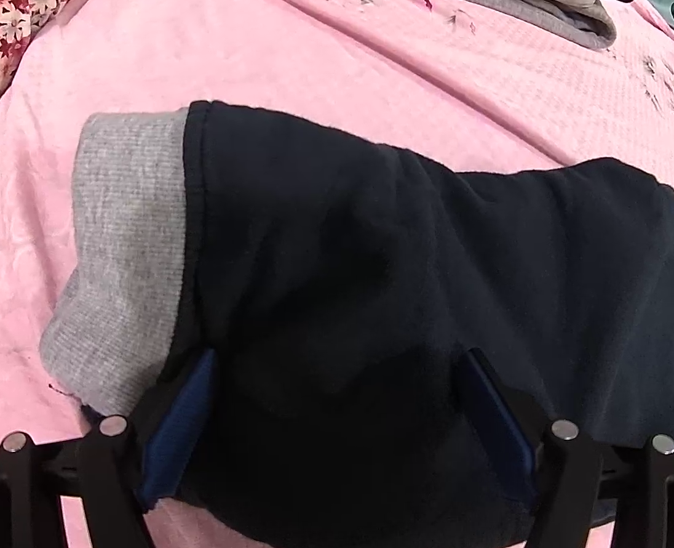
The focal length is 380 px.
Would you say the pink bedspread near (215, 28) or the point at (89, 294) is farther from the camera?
the pink bedspread near (215, 28)
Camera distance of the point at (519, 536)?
100 millimeters
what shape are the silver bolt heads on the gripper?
they're round.
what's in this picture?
two black gripper jaws with blue pads are at a dark piece of clothing with a grey ribbed band, lying on pink fabric.
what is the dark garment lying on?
a pink cloth, like a bedspread
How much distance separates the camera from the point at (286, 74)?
186 millimeters
